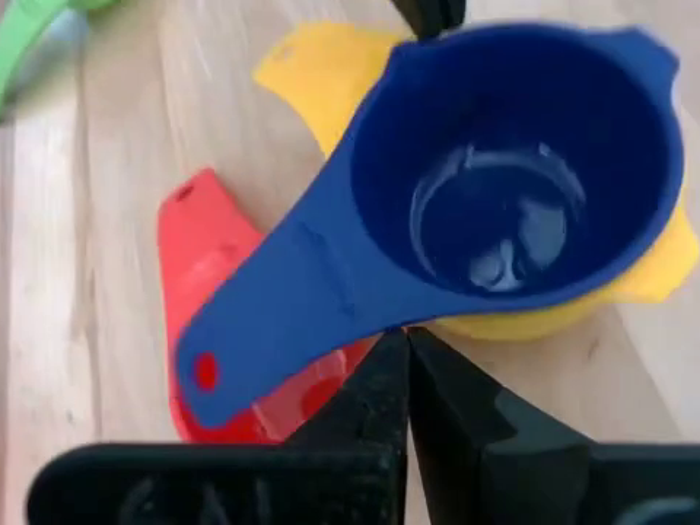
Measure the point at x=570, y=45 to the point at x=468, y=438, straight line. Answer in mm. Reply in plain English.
About 98 mm, straight-line.
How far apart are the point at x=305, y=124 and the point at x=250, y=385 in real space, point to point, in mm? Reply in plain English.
They're about 119 mm apart.
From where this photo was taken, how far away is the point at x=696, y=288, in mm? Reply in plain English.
133 mm or so.
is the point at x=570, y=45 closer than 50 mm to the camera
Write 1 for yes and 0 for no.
0
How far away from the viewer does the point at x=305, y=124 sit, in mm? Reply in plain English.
The point at x=305, y=124 sits about 194 mm away.
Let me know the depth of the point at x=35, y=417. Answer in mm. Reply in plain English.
Depth: 189 mm.
